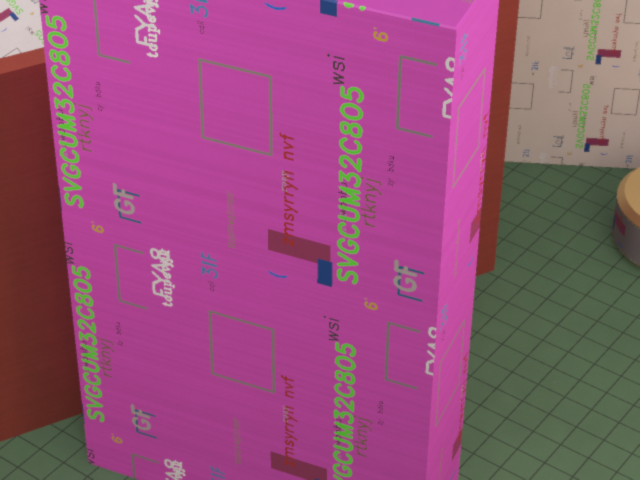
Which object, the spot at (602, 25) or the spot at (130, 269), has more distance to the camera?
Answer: the spot at (602, 25)
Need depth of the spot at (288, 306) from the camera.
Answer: 0.742 metres
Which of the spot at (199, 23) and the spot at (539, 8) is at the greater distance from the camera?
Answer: the spot at (539, 8)
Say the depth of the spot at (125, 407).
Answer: 0.828 metres
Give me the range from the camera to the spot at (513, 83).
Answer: 1.048 metres
